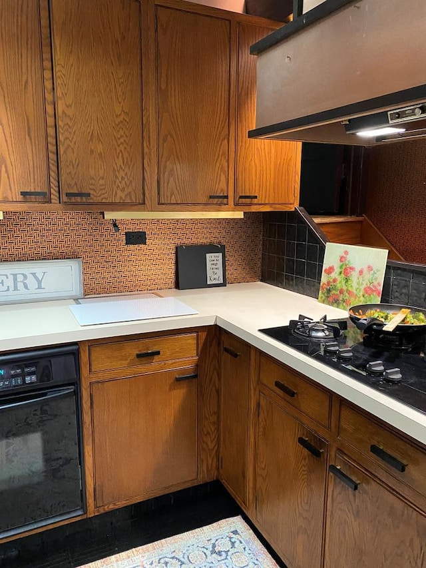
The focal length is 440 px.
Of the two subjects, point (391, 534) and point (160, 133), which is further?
point (160, 133)

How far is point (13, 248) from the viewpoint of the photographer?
2.11 metres

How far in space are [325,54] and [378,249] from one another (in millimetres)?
854

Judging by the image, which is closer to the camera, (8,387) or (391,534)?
(391,534)

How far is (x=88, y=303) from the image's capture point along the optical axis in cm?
213

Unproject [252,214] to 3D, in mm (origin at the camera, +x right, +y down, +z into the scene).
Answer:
(237, -414, 2646)

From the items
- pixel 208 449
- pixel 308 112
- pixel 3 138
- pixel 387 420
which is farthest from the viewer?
pixel 208 449

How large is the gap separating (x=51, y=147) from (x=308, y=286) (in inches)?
54.4

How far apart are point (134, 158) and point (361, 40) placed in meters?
1.09

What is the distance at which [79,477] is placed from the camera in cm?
184

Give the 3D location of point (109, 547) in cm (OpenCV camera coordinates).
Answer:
(-44, 112, 188)

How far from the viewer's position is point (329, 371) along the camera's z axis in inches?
52.1

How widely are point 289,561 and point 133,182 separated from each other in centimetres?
165

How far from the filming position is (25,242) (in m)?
2.12

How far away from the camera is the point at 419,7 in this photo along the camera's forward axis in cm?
108

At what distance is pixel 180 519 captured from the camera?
2035mm

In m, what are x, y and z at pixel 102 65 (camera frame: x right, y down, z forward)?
(-0.47, -0.92, 1.87)

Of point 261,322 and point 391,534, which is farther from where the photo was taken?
point 261,322

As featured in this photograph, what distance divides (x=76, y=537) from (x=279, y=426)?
1.06 metres

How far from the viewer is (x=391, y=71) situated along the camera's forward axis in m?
1.16

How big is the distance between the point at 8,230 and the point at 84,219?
0.36 metres

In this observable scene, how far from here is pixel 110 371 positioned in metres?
1.83

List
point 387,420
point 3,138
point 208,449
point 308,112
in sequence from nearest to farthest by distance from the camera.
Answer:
point 387,420, point 308,112, point 3,138, point 208,449
